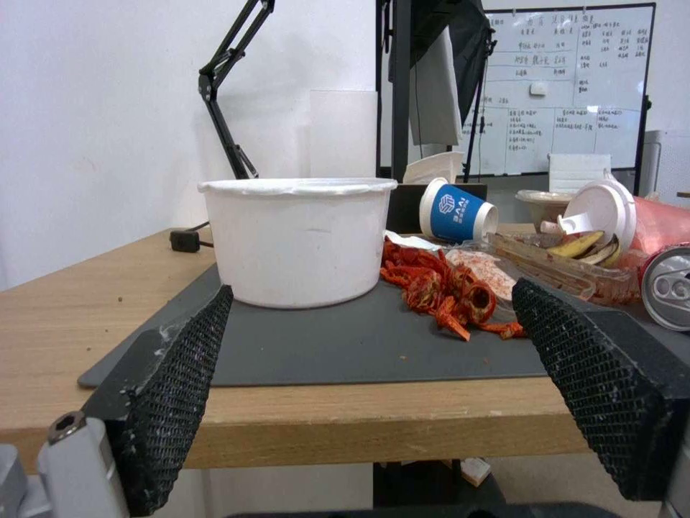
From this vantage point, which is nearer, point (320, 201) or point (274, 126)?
point (320, 201)

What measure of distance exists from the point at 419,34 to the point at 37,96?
3.162 ft

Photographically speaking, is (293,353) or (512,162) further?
(512,162)

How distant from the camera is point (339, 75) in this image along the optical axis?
2.501ft

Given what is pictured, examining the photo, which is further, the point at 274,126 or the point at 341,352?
the point at 274,126

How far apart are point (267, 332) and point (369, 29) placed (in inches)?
24.26

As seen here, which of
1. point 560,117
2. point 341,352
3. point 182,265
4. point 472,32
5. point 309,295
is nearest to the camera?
point 341,352

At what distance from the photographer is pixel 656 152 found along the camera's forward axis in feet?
8.41

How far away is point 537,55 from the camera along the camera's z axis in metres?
2.44

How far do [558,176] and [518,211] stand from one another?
45.4 centimetres

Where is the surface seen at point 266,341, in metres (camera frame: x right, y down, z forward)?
(-0.062, 0.046, 0.278)

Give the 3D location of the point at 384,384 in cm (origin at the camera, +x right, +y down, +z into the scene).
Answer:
(2.5, 5.6, 21.7)

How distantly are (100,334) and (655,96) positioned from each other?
11.505 feet

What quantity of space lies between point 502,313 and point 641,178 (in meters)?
3.25

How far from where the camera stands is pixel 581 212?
0.44 m

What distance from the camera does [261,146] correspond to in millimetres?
807

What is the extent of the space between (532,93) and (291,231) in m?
2.76

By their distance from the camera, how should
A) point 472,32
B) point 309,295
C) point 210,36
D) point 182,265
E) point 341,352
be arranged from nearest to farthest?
point 341,352 < point 309,295 < point 182,265 < point 210,36 < point 472,32

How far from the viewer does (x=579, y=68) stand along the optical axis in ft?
8.05

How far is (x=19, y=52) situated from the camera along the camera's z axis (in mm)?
740

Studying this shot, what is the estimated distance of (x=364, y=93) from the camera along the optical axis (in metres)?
0.74

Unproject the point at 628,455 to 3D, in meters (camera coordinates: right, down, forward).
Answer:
(0.065, 0.033, 0.079)

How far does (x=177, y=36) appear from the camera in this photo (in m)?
0.74
